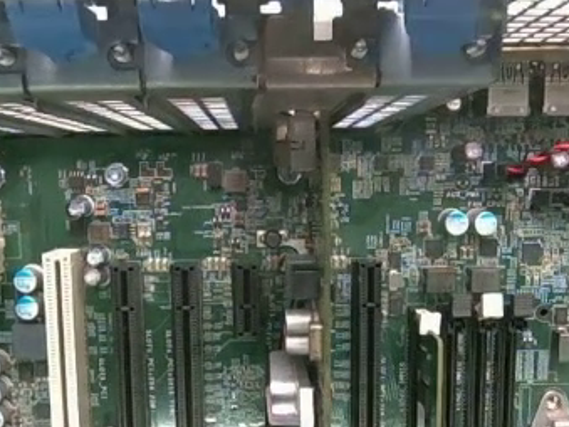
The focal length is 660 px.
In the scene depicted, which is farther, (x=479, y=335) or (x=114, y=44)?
(x=479, y=335)

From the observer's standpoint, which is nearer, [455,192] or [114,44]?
[114,44]

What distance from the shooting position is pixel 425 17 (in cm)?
10.6

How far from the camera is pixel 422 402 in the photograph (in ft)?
0.734

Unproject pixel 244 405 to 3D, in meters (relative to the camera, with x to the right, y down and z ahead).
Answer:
(-0.014, 0.068, 0.230)

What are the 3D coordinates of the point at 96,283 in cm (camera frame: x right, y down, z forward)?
(-6.3, 2.3, 21.8)

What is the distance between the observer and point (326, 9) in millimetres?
116

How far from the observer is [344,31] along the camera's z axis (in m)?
0.116

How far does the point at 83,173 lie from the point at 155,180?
25mm

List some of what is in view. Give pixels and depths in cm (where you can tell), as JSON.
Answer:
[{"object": "gpu", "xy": [294, 416]}, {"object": "green motherboard", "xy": [224, 207], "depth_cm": 22.7}]

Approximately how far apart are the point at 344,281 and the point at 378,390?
40mm

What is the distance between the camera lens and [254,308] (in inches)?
8.84

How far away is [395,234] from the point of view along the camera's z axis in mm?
229

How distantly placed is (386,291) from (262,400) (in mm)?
58

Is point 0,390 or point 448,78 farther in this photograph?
point 0,390

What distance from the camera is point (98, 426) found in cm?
22.6

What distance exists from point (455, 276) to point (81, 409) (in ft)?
0.447

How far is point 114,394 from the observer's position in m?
0.227
